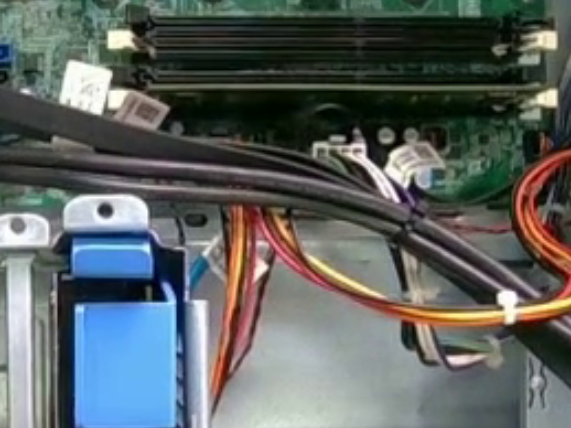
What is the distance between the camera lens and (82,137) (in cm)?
24.4

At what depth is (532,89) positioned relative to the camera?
32.3 cm

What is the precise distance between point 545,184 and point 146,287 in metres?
0.196

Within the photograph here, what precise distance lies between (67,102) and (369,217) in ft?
0.314

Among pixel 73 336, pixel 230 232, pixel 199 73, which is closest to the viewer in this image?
pixel 73 336

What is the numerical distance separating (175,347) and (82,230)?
31 mm

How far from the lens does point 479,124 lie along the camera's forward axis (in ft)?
1.140

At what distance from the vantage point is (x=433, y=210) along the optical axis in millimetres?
340

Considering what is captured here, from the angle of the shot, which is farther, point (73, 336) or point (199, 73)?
point (199, 73)

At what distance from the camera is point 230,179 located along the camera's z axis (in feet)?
0.835

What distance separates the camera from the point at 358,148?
31.1 cm

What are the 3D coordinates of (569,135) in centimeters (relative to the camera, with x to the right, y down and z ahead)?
(9.9, -2.7, 33.8)

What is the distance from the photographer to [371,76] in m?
0.333

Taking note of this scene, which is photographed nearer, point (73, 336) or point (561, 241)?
point (73, 336)

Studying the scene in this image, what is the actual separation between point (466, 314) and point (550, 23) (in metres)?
0.138

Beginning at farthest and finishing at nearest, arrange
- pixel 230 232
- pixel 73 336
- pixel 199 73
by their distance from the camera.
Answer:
1. pixel 199 73
2. pixel 230 232
3. pixel 73 336

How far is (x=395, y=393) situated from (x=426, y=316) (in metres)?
0.104

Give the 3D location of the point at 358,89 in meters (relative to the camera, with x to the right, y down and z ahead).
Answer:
(0.022, -0.040, 0.298)

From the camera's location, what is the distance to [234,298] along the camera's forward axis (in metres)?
0.264

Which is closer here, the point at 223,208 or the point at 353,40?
the point at 223,208

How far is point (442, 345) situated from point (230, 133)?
103 mm

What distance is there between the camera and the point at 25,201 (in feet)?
1.011

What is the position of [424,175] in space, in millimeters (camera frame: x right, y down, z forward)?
(48, -13, 331)
